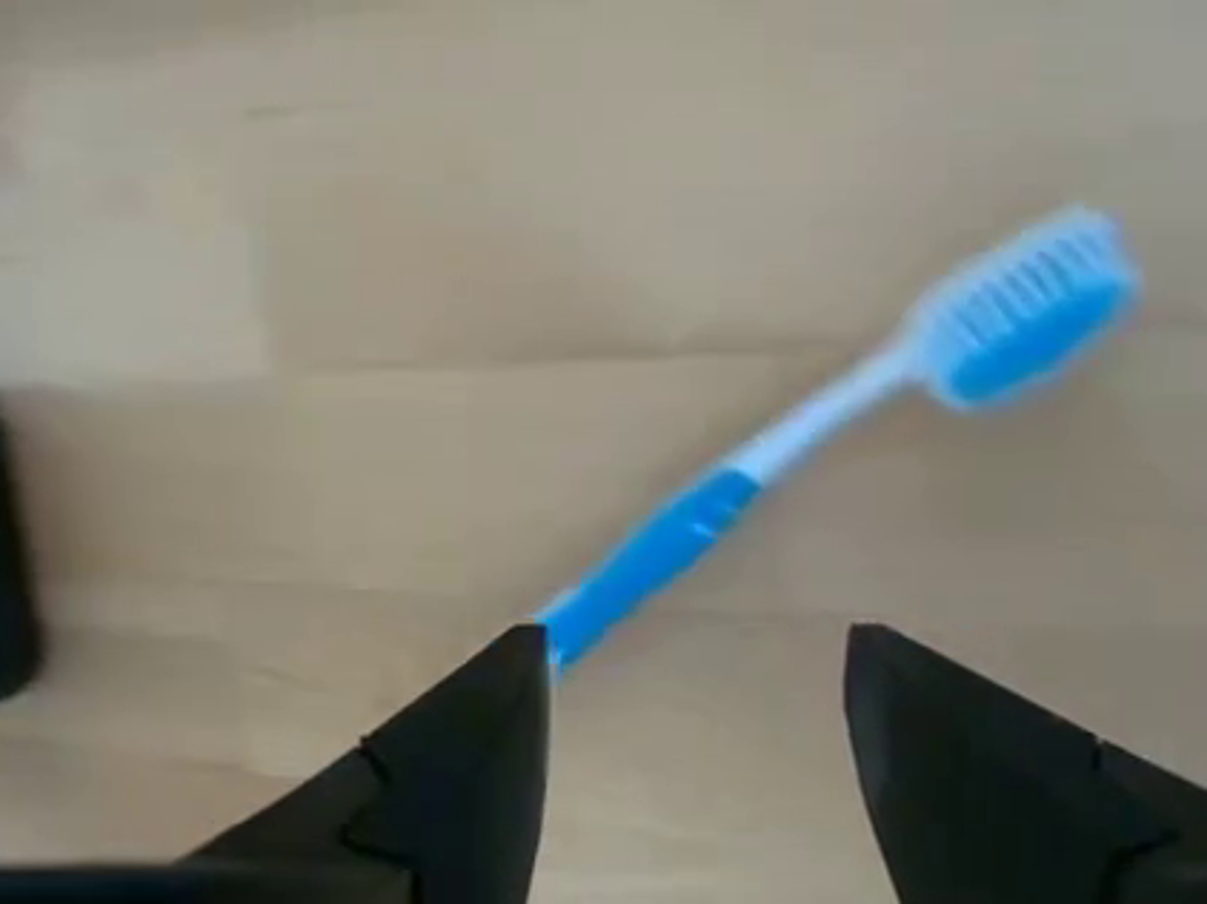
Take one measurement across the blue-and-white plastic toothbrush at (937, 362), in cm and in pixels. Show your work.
Physical size ≈ 9.5 cm
Endpoints: (595, 567), (1123, 252)
Size in pixels = √((1123 − 595)² + (567 − 252)²) = 615 px
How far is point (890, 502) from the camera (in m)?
0.153
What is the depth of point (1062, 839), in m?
0.064
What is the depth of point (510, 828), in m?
0.083
